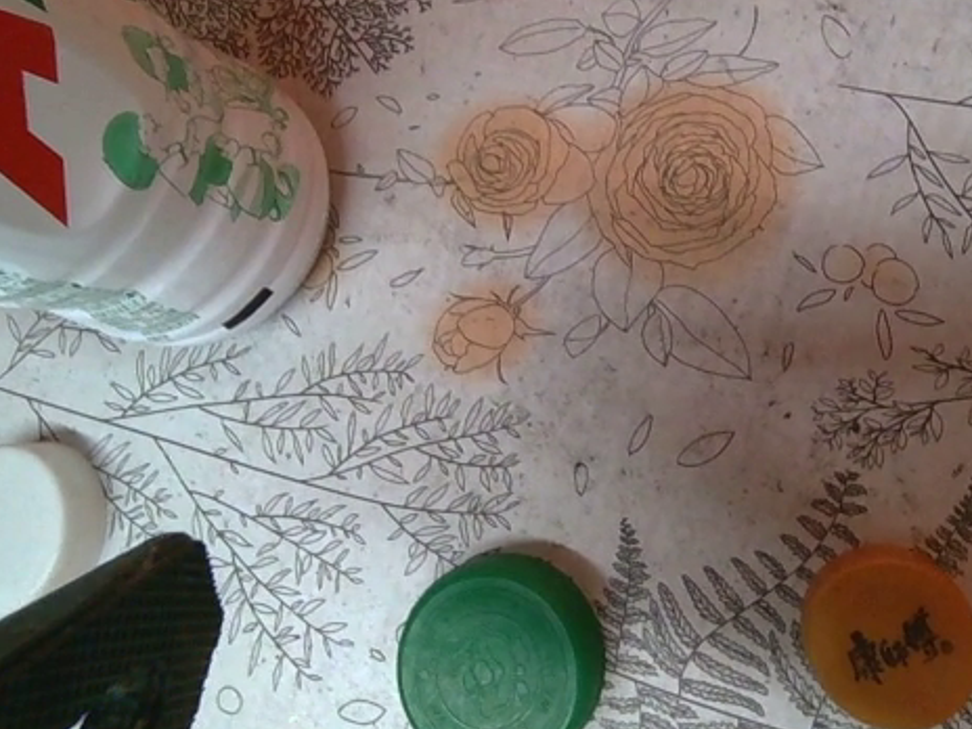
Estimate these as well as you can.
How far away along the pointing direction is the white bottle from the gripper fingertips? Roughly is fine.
2 inches
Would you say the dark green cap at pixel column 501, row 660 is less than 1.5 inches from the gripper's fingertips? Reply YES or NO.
NO
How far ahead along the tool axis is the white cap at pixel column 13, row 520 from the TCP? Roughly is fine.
3 inches
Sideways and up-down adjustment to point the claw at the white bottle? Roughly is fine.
3 inches left, 1 inch up
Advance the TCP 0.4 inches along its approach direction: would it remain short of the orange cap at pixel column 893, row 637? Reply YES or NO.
YES
